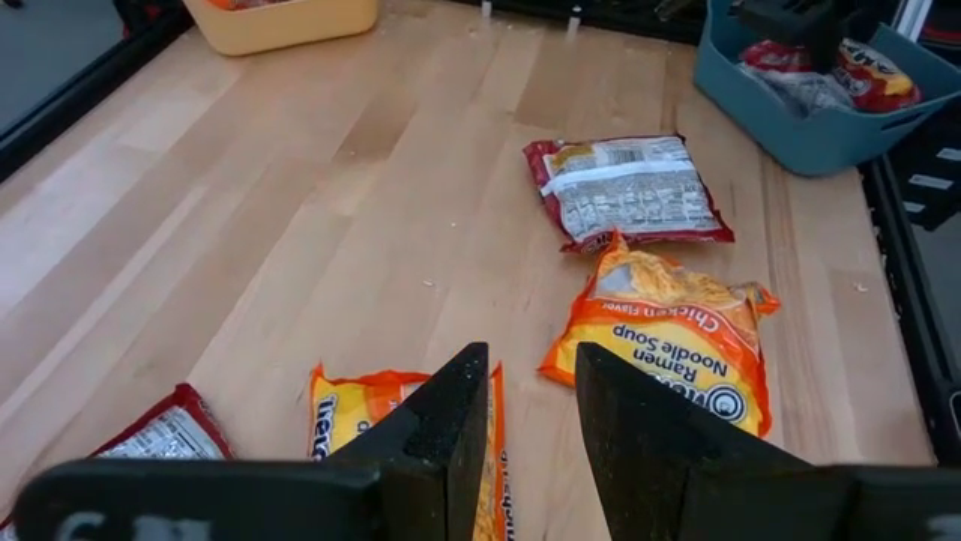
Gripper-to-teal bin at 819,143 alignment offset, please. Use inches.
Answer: 10.8 inches to the right and 0.8 inches up
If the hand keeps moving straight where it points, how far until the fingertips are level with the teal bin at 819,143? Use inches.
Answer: 13.0 inches
